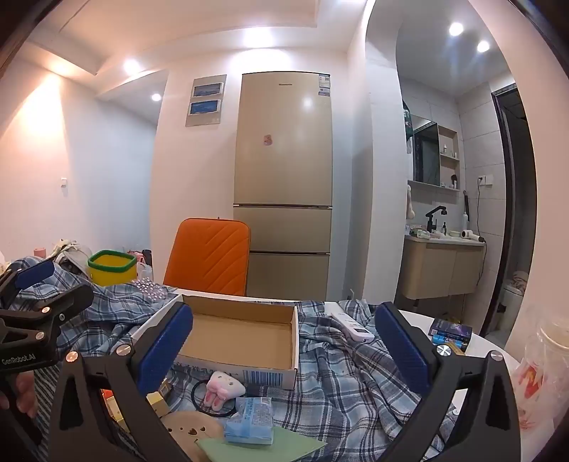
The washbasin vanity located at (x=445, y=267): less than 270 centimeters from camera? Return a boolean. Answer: True
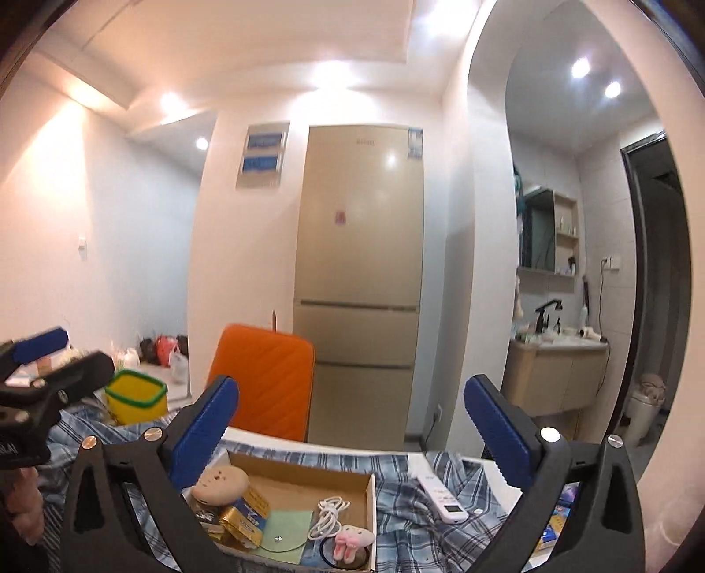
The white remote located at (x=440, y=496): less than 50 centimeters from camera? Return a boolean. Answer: True
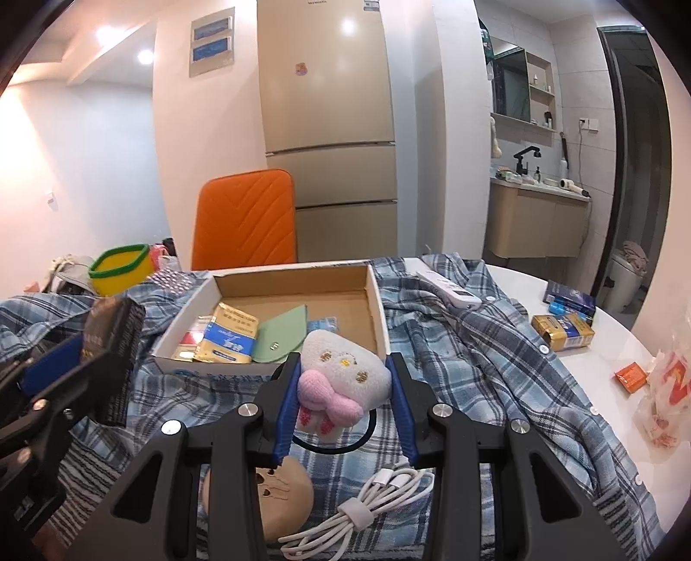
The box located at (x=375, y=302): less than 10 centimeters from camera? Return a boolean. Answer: False
